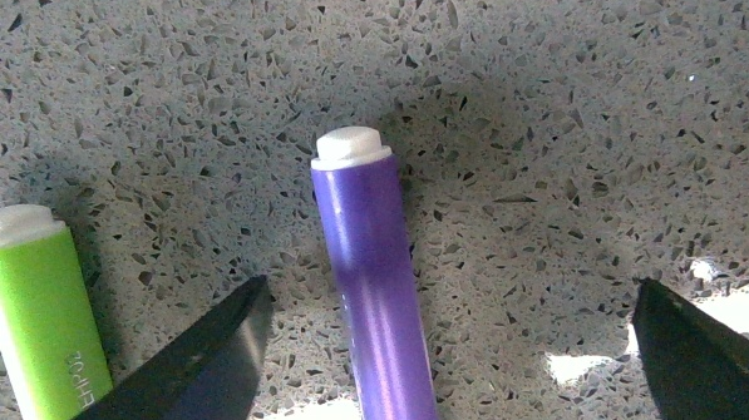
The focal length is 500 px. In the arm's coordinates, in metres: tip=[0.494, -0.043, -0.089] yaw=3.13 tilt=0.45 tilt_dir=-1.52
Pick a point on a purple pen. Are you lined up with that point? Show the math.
Purple pen: at (358, 192)
Where the gripper would land: (444, 294)
Offset right in the picture ≈ -0.017 m
Offset up in the picture ≈ 0.022 m
Picture right, in the arm's axes = (cos(yaw), sin(yaw)) = (cos(3.13), sin(3.13)) = (-1.000, 0.012)
Picture up, in the arm's axes = (-sin(yaw), cos(yaw)) = (-0.012, -1.000)
Move = offset right * picture right + offset up * picture up = -0.017 * (-1.000, 0.012) + 0.022 * (-0.012, -1.000) = (0.017, -0.022) m
Goal = tip + move = (0.494, -0.043) + (0.017, -0.022) = (0.511, -0.065) m
Length of the move = sqrt(0.017^2 + (-0.022)^2) = 0.028 m
Lined up (within 0.02 m)? 0.028 >= 0.02, so no
